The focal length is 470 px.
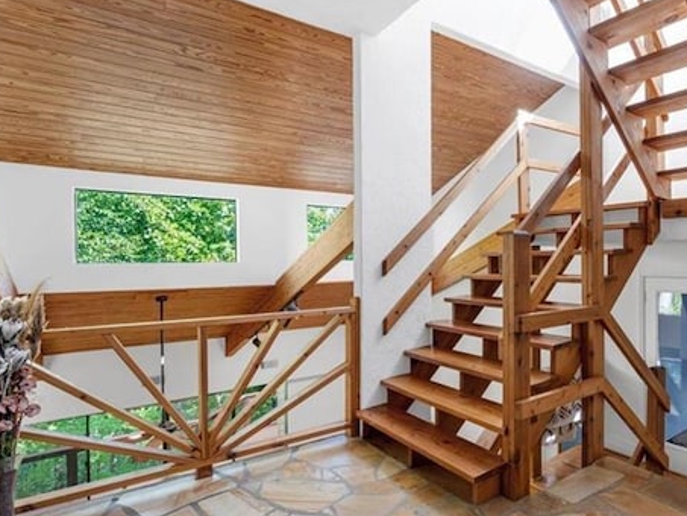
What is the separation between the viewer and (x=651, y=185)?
3026 mm

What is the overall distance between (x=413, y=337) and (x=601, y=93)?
2.04 metres

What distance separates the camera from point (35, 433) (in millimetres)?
2411

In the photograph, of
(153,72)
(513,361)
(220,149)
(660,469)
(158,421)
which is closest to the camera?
(513,361)

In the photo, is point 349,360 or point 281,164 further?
point 281,164

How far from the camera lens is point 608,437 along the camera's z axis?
461 cm

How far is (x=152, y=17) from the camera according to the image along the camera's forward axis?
331 cm

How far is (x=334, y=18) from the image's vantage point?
3.04m

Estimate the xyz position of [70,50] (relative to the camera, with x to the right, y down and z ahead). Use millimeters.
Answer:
(-1831, -1407, 3395)

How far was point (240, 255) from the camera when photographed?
5325mm

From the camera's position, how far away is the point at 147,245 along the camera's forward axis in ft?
16.5

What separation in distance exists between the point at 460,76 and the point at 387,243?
2.19 meters

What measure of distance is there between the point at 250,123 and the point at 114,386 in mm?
3261

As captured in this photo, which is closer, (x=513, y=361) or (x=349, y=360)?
(x=513, y=361)

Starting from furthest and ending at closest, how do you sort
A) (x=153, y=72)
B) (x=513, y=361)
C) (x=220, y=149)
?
(x=220, y=149), (x=153, y=72), (x=513, y=361)

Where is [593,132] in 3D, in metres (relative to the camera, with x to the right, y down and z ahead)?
(1.53, -0.76, 2.70)

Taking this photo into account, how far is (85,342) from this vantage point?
5.22 m

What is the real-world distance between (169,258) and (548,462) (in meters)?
4.05

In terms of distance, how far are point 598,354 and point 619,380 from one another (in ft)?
7.52

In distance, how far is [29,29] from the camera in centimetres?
322

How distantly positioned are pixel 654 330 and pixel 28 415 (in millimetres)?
4804

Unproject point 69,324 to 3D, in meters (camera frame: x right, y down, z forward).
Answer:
(-2.66, 0.65, 4.91)

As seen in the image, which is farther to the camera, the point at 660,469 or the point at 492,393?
the point at 492,393
